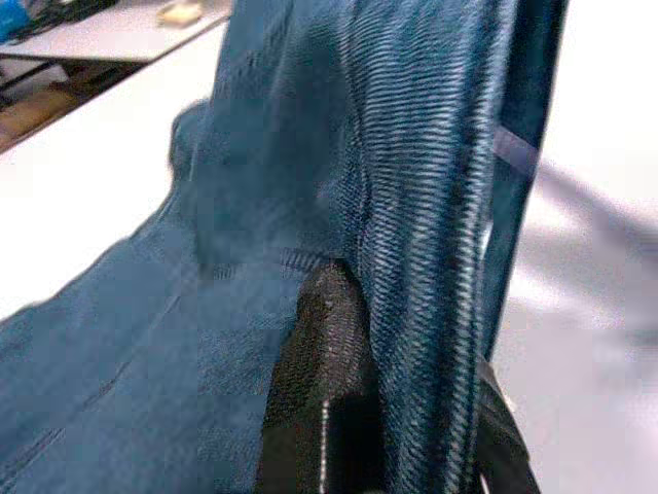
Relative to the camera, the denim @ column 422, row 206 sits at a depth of 2.4 inches.
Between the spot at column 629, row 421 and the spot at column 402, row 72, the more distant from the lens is the spot at column 629, row 421.
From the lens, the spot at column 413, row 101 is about 2.5 inches away.
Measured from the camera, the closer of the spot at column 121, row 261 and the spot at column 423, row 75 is the spot at column 423, row 75.
